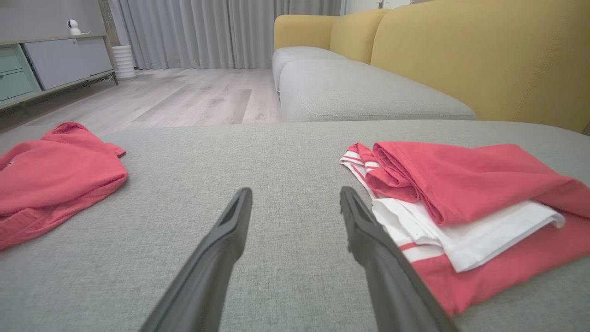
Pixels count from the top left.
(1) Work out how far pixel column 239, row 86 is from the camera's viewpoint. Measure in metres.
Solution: Pixel column 239, row 86 sits about 2.358 metres away.
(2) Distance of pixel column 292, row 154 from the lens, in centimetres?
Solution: That's 30.2 centimetres.
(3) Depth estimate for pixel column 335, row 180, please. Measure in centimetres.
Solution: Close to 25.2 centimetres.
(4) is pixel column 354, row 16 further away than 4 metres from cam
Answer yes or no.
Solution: No
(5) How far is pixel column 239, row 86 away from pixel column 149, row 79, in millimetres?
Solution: It comes to 1206 millimetres.
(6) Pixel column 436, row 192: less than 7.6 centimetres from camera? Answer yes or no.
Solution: No
